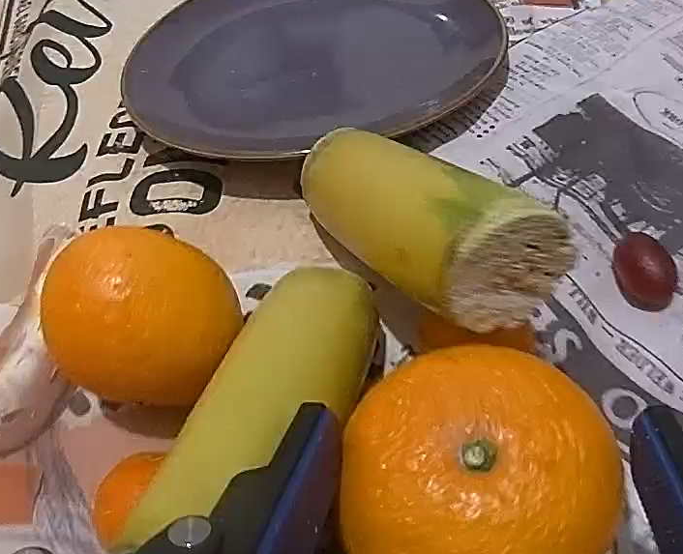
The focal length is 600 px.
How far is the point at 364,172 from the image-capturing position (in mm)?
166

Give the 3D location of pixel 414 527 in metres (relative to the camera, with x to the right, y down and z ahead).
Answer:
(0.012, 0.048, 0.106)

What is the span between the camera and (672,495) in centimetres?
8.0

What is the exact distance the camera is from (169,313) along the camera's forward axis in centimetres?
15.6

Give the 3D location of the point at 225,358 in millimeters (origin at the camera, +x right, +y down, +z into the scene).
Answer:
(-31, 21, 153)

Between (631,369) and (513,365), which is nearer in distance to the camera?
(513,365)

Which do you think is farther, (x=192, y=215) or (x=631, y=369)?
(x=192, y=215)

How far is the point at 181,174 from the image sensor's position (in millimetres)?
252

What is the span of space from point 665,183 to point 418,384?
0.163m

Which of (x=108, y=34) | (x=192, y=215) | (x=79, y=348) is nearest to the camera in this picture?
(x=79, y=348)

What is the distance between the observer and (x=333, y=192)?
17.6 cm

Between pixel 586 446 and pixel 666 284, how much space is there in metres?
0.098

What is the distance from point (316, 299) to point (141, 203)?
0.120 m

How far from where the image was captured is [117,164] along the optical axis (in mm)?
262

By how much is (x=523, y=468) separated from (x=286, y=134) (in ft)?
0.599

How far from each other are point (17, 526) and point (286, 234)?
0.142 meters

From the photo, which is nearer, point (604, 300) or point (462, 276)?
point (462, 276)

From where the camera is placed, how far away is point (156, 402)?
0.552ft

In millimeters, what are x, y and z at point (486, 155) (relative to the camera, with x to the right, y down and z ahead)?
(58, -50, 234)

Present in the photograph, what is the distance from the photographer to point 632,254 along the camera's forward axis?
18.6 centimetres

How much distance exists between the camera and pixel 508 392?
0.383 ft

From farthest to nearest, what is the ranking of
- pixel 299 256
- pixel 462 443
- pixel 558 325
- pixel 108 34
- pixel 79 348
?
1. pixel 108 34
2. pixel 299 256
3. pixel 558 325
4. pixel 79 348
5. pixel 462 443

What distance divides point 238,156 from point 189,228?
0.112 feet
